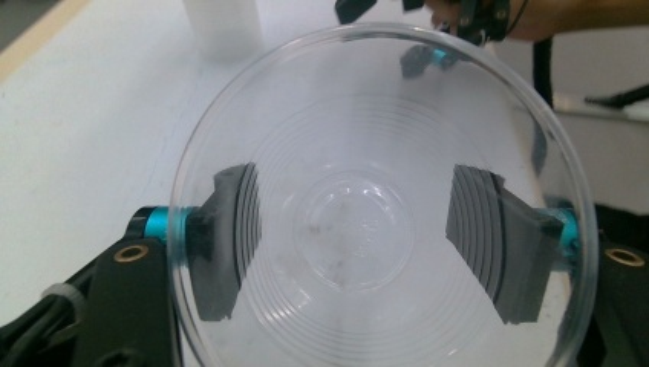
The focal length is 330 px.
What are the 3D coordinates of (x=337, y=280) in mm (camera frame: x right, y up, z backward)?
(5, -35, -117)

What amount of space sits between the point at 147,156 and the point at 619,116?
1446mm

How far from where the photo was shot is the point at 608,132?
1080 millimetres

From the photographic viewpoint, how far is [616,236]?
1.181 feet

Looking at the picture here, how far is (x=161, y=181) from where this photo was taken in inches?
10.40

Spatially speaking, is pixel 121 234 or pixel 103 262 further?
pixel 121 234

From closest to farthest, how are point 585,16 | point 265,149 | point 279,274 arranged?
1. point 279,274
2. point 265,149
3. point 585,16

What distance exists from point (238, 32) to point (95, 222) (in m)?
0.220

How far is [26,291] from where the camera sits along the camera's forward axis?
21.2 cm

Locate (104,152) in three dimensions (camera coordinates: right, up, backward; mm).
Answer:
(-188, 26, -284)

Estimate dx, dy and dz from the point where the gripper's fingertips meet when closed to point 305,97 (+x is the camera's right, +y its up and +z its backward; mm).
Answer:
(-18, 44, -31)

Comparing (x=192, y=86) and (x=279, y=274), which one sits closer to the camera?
(x=279, y=274)

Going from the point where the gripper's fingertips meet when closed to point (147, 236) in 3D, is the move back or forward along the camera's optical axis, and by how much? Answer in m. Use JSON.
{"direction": "back", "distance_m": 0.037}

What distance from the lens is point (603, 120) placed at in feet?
3.649

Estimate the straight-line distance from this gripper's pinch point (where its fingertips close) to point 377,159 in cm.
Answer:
2.3

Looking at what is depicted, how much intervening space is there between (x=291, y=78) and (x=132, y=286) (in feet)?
0.359

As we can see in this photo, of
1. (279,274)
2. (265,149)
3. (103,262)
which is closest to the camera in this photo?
(103,262)

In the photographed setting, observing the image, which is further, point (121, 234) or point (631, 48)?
point (631, 48)

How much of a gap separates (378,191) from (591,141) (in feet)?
4.146

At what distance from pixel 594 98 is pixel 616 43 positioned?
0.443 metres

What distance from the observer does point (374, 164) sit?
0.126 m

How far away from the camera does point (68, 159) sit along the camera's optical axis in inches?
10.95

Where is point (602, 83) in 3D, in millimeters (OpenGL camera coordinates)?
(1014, 360, -1192)

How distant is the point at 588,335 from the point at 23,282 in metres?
0.291

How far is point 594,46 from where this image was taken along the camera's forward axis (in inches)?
52.88

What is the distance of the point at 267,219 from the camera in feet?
0.402

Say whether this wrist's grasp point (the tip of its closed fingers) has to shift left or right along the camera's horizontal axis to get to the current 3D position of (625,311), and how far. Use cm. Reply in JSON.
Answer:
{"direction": "right", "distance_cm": 4.1}
